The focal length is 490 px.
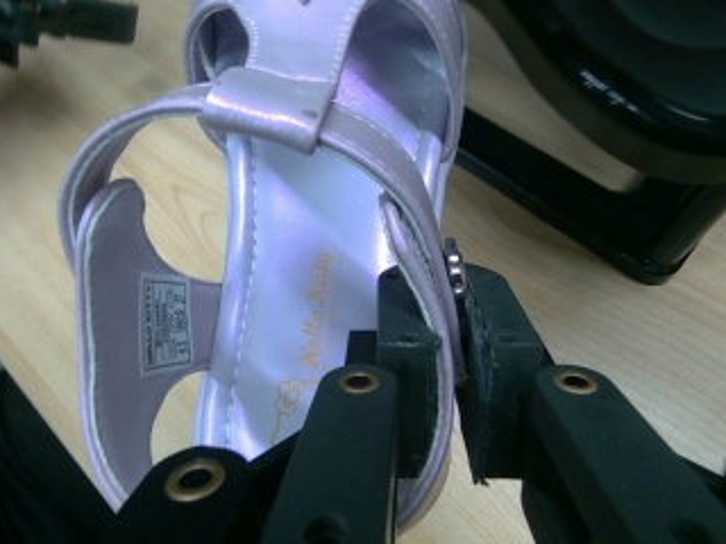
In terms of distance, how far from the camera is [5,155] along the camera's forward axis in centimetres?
32.5

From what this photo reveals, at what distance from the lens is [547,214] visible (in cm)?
24.5

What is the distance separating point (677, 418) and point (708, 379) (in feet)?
0.078

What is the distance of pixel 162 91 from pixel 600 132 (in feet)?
0.916

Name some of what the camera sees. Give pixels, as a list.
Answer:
- sandal (289, 227)

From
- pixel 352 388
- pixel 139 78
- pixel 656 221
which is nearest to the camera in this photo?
pixel 352 388

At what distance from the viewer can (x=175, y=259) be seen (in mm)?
274

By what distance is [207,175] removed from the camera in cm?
29.5

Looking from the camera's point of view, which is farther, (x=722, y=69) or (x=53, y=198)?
(x=53, y=198)

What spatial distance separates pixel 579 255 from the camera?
241 mm

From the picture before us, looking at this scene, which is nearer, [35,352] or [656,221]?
[656,221]

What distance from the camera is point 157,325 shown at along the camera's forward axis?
11.1 cm

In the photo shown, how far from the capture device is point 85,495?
30.0 centimetres

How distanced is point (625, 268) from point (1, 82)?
0.417 meters

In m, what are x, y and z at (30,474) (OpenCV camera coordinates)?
(-0.200, 0.123, 0.310)

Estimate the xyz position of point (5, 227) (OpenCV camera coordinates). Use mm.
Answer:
(-208, -26, 300)

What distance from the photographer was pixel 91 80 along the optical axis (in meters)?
0.344

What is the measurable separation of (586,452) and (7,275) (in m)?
0.320
